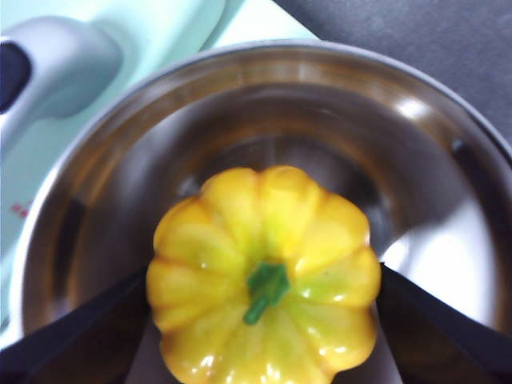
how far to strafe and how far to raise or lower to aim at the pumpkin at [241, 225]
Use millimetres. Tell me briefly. Needs 7 mm left and 27 mm up to point at the pumpkin at [241, 225].
